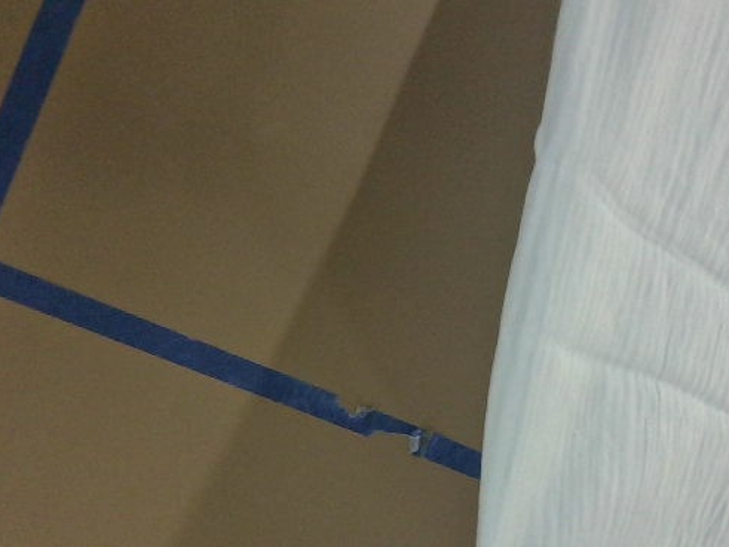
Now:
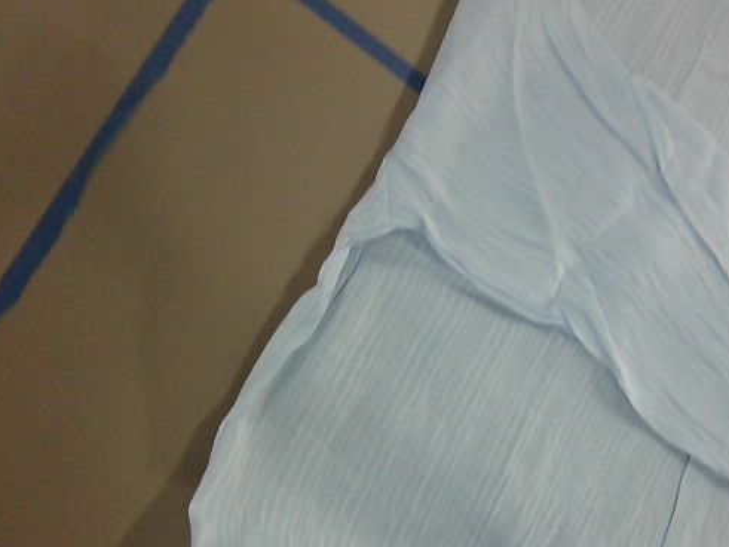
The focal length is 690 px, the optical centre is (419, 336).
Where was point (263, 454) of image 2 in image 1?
out of view
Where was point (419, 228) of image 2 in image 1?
out of view
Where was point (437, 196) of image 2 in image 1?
out of view
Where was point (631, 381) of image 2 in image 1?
out of view
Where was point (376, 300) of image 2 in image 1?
out of view
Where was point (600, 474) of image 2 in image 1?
out of view
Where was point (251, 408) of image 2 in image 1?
out of view
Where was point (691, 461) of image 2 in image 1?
out of view
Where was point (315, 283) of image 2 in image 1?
out of view
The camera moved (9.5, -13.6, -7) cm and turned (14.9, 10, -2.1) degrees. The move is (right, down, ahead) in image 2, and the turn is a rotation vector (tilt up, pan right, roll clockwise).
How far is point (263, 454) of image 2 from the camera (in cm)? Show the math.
Same point in image 1: out of view, so can't triangulate
Depth by eye ≈ 32.5 cm
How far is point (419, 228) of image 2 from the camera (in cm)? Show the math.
Same point in image 1: out of view, so can't triangulate
Depth by eye ≈ 35.9 cm
